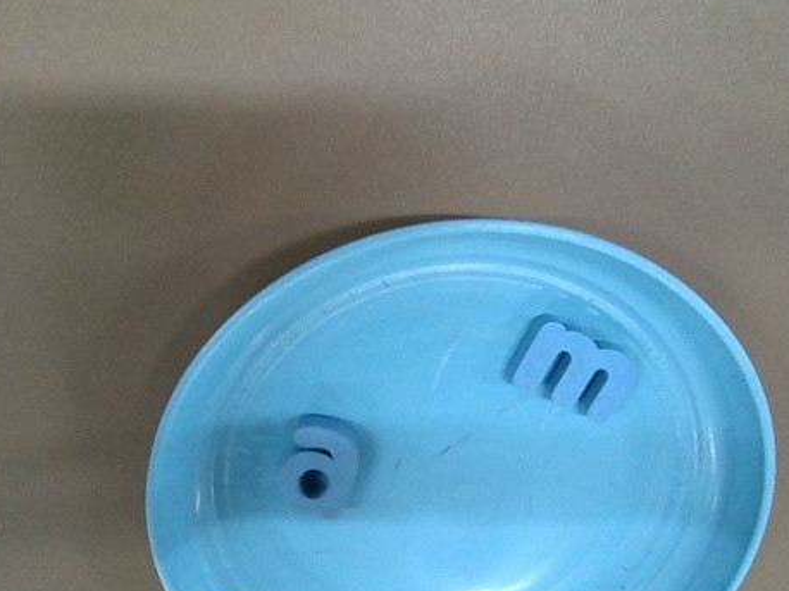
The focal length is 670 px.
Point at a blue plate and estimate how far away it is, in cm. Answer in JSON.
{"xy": [602, 505], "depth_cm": 23.4}
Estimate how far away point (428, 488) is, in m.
0.23
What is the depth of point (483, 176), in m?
0.19
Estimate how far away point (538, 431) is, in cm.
22.1
